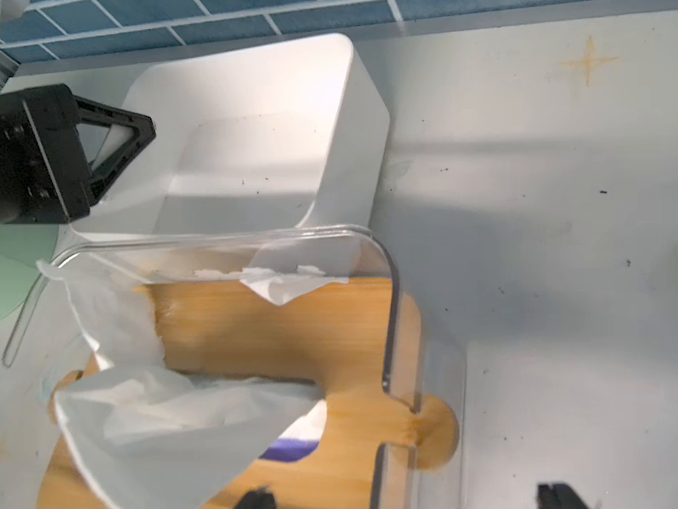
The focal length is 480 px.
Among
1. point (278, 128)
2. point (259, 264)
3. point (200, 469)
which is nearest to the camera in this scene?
point (200, 469)

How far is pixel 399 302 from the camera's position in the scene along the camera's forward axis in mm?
181

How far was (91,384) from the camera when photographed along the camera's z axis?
7.04 inches

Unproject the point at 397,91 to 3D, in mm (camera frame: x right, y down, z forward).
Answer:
(46, -113, 349)

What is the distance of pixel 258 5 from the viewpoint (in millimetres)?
437

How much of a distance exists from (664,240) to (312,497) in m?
0.20

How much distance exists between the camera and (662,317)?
0.21 m

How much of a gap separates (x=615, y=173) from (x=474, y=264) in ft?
0.30

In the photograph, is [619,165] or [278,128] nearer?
[619,165]

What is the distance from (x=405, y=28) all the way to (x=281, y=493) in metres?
0.33

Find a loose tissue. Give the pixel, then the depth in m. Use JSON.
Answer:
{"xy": [161, 424], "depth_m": 0.174}

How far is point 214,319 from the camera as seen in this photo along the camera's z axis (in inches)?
9.12

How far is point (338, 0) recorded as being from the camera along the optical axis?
406 mm

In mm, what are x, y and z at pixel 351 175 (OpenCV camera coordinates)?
(9, -43, 283)

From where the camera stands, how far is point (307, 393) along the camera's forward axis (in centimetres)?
19.0

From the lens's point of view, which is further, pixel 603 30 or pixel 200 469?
pixel 603 30

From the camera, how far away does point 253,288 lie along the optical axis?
0.21m

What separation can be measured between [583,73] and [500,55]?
0.06 m

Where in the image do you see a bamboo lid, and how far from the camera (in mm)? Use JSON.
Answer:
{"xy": [236, 321], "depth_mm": 225}
